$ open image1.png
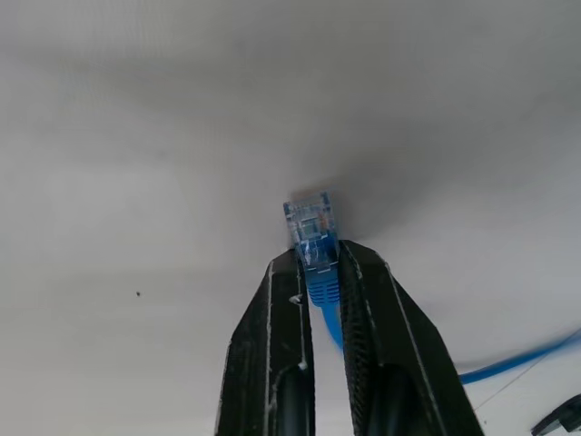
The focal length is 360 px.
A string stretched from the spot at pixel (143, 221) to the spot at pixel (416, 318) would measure 0.07 meters.
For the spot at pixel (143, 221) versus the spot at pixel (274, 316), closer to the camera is the spot at pixel (274, 316).
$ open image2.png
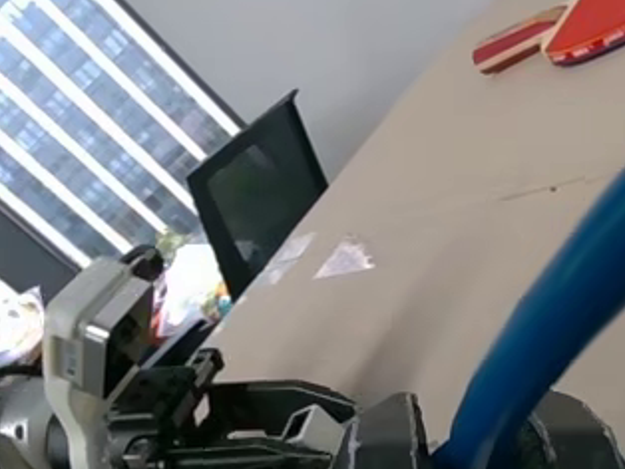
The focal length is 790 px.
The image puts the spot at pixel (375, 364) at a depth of 0.38 meters.
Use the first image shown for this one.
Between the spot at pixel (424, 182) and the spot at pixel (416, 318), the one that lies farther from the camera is the spot at pixel (424, 182).
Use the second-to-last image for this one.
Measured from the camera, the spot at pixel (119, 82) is 0.07 meters away.
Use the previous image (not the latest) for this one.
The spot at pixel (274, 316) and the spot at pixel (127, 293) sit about 0.06 meters from each other.
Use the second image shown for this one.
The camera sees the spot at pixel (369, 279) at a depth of 0.48 meters.
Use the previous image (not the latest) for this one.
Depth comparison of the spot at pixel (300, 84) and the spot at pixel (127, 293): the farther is the spot at pixel (127, 293).
